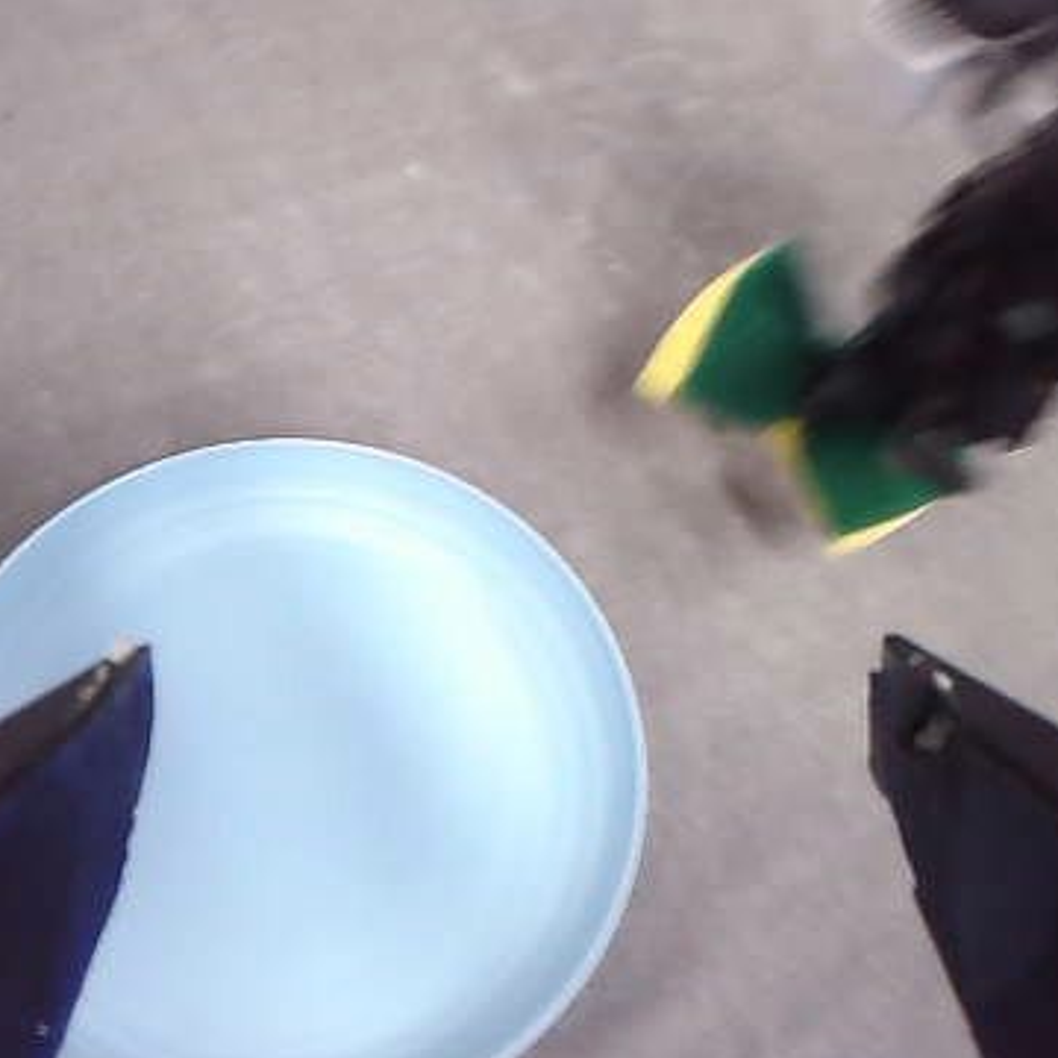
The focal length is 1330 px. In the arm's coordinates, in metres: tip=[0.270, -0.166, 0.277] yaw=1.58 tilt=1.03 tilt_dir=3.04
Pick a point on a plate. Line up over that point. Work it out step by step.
Plate: pixel (395, 797)
Going straight down, the gripper lands: below the picture
Error right in the picture ≈ 0.011 m
Error up in the picture ≈ 0.091 m
Picture right, in the arm's axes = (cos(yaw), sin(yaw)) = (cos(1.58), sin(1.58)) = (-0.009, 1.000)
Picture up, in the arm's axes = (-sin(yaw), cos(yaw)) = (-1.000, -0.009)
Move = error right × picture right + error up × picture up = 0.011 × (-0.009, 1.000) + 0.091 × (-1.000, -0.009) = (-0.091, 0.010) m
New position = tip + move = (0.270, -0.166) + (-0.091, 0.010) = (0.179, -0.156) m
Length of the move = √((-0.091)² + 0.010²) = 0.092 m
Lined up before the move (within 0.02 m)? 0.092 ≥ 0.02, so no
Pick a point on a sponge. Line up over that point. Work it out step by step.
Sponge: pixel (742, 357)
Going straight down, the gripper lands: below the picture
Error right in the picture ≈ 0.119 m
Error up in the picture ≈ 0.240 m
Picture right, in the arm's axes = (cos(yaw), sin(yaw)) = (cos(1.58), sin(1.58)) = (-0.009, 1.000)
Picture up, in the arm's axes = (-sin(yaw), cos(yaw)) = (-1.000, -0.009)
Move = error right × picture right + error up × picture up = 0.119 × (-0.009, 1.000) + 0.240 × (-1.000, -0.009) = (-0.241, 0.117) m
New position = tip + move = (0.270, -0.166) + (-0.241, 0.117) = (0.029, -0.049) m
Length of the move = √((-0.241)² + 0.117²) = 0.268 m
Lined up before the move (within 0.02 m)? 0.268 ≥ 0.02, so no
